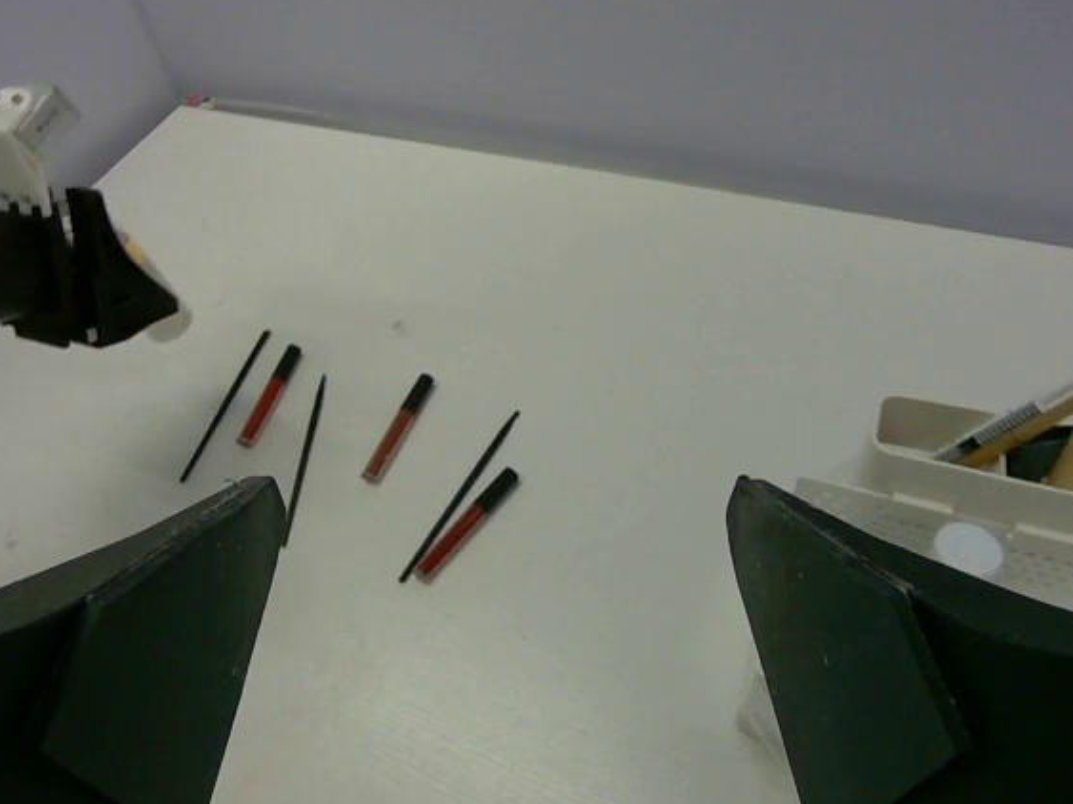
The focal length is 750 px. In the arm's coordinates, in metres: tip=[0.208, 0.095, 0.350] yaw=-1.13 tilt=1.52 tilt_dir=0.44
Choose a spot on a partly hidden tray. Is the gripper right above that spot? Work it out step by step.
Partly hidden tray: pixel (965, 496)
Spot straight below the gripper: (588, 797)
Offset right in the image ≈ 0.210 m
Offset up in the image ≈ 0.118 m
Image right, in the arm's axes = (cos(yaw), sin(yaw)) = (cos(-1.13), sin(-1.13)) = (0.427, -0.904)
Image up, in the arm's axes = (-sin(yaw), cos(yaw)) = (0.904, 0.427)
Move = offset right * image right + offset up * image up = 0.210 * (0.427, -0.904) + 0.118 * (0.904, 0.427) = (0.196, -0.139) m
Target = tip + move = (0.208, 0.095) + (0.196, -0.139) = (0.404, -0.044) m
Length of the move = sqrt(0.196^2 + (-0.139)^2) = 0.240 m
Lined up (within 0.02 m)? 0.240 >= 0.02, so no
